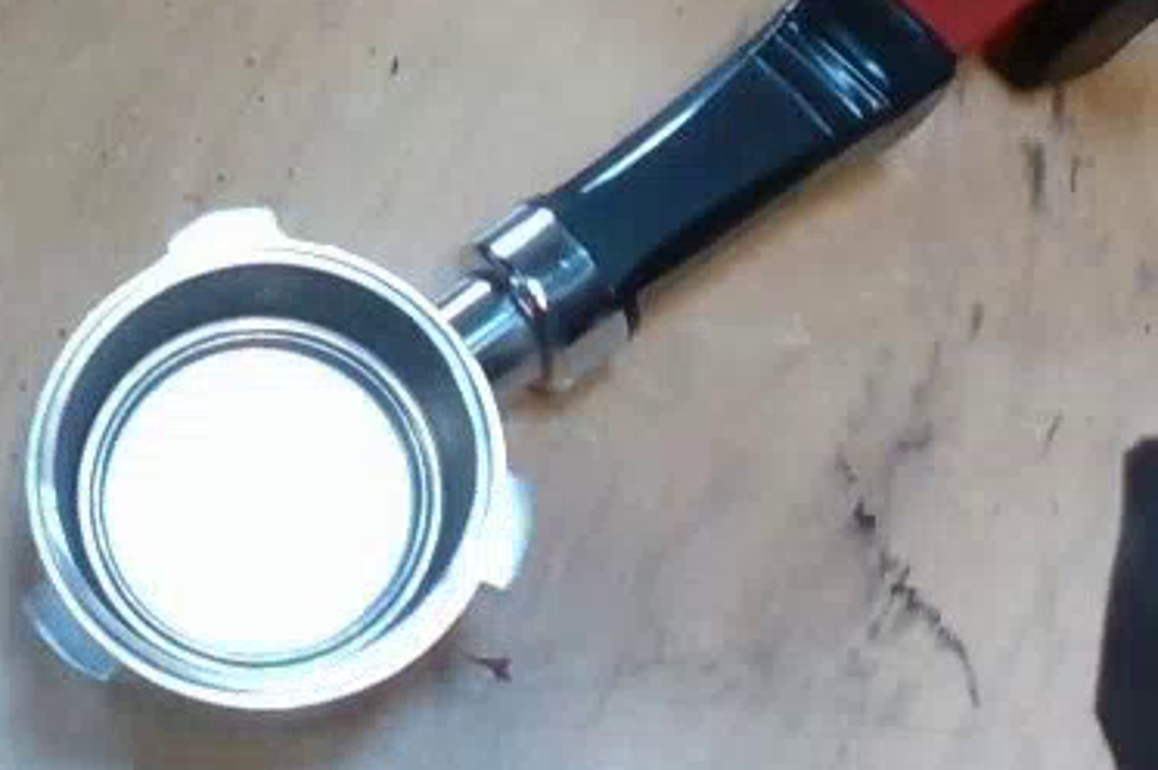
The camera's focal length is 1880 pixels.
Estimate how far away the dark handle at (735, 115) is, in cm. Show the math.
Physical size ≈ 2.1 cm
Opposite edges: (705, 77), (792, 187)
Size in the image = √((792 − 705)² + (187 − 77)²) = 140 px
Distance = focal length × physical size / size in the image = 1880 × 2.1 / 140 = 28.2 cm
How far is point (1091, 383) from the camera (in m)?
0.291
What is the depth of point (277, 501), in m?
0.248
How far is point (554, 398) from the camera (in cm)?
28.5
